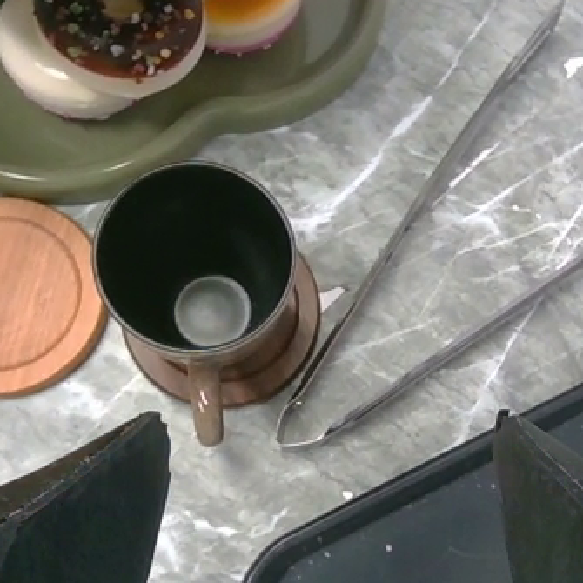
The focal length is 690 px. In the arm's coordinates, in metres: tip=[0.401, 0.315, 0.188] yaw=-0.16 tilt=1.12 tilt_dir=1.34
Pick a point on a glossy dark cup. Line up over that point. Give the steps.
Glossy dark cup: at (197, 272)
Going straight down, the gripper lands at: (294, 474)
Gap right in the picture ≈ -0.046 m
Gap up in the picture ≈ 0.086 m
Picture right, in the arm's axes = (cos(yaw), sin(yaw)) = (cos(-0.16), sin(-0.16)) = (0.987, -0.159)
Picture up, in the arm's axes = (-sin(yaw), cos(yaw)) = (0.159, 0.987)
Move = gap right · picture right + gap up · picture up = -0.046 · (0.987, -0.159) + 0.086 · (0.159, 0.987) = (-0.032, 0.092) m
Target = tip + move = (0.401, 0.315) + (-0.032, 0.092) = (0.369, 0.407) m
Length of the move = √((-0.032)² + 0.092²) = 0.097 m
Lined up before the move (within 0.02 m)? 0.097 ≥ 0.02, so no
